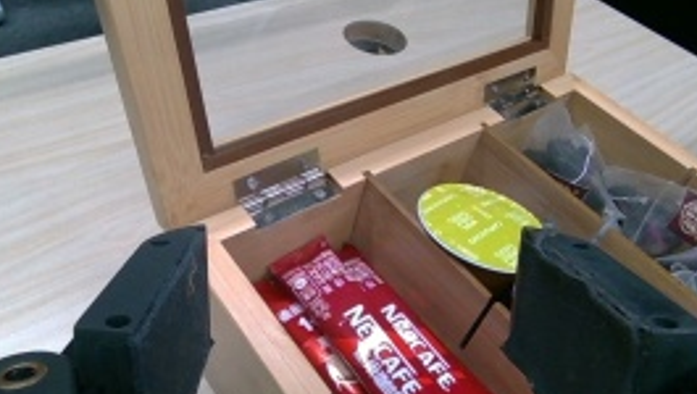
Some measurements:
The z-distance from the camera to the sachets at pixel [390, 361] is 0.192 m.
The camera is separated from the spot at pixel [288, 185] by 0.219 m.
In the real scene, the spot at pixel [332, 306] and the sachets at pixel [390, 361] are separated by 0.030 m, point to point.
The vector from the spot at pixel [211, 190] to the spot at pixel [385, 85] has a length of 0.090 m.
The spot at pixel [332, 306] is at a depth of 0.208 m.
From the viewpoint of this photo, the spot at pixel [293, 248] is 0.226 m away.
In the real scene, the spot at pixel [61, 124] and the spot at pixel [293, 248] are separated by 0.189 m, point to point.
